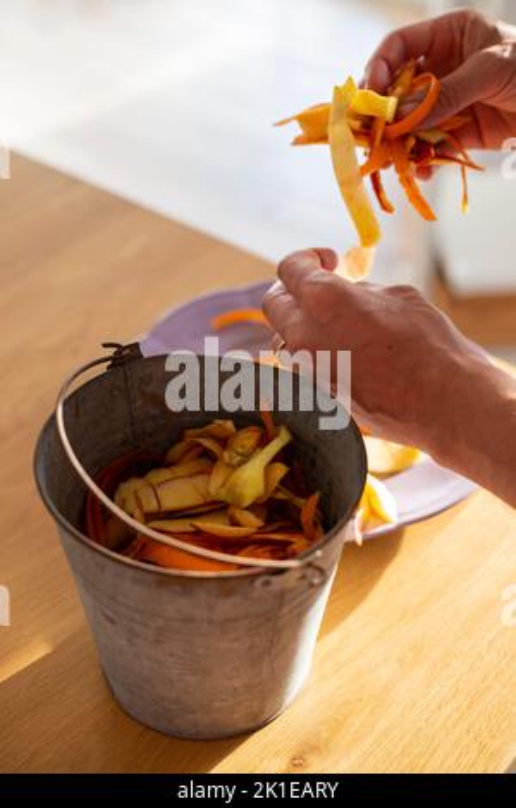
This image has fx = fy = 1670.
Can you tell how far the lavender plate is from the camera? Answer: 1.236 metres.
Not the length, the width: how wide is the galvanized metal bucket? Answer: 0.210 metres.
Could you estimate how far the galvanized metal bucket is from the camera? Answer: 0.842 metres.
